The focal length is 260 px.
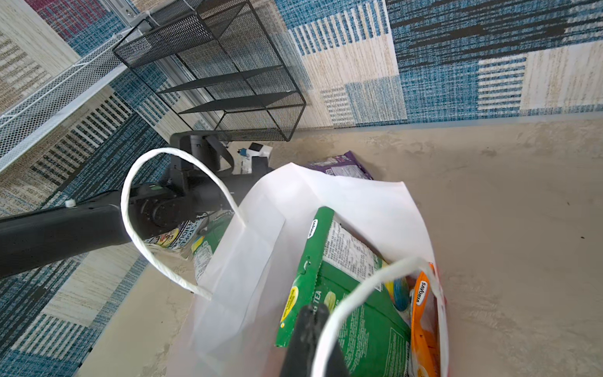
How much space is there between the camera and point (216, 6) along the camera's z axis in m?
0.528

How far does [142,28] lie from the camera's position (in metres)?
0.650

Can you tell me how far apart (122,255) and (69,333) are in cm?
18.5

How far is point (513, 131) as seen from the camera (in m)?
0.455

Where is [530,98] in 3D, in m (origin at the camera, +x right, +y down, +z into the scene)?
(0.426, -0.156, 0.461)

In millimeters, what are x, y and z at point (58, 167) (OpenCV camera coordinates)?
(-556, -47, 622)

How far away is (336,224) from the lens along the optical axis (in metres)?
0.292

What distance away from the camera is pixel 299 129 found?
76.7 centimetres

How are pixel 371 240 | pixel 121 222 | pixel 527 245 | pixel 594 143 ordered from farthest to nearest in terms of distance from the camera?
pixel 594 143, pixel 527 245, pixel 121 222, pixel 371 240

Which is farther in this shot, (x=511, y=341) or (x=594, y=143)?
(x=594, y=143)

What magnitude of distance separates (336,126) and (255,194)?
48.8cm

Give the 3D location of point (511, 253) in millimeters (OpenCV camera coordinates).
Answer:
(293, 84, 357)

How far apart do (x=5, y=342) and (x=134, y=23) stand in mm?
716

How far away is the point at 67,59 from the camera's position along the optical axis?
0.615m

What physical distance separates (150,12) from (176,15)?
79mm

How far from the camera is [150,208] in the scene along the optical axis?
346mm

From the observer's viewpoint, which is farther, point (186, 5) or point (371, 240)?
point (186, 5)

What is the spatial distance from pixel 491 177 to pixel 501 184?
19 millimetres

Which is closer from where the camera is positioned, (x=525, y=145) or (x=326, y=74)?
(x=525, y=145)

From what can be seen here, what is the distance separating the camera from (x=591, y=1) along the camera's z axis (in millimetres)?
335

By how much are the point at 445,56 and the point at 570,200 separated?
0.966ft

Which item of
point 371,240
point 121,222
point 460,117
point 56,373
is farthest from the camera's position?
point 56,373

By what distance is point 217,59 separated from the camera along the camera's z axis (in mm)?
700
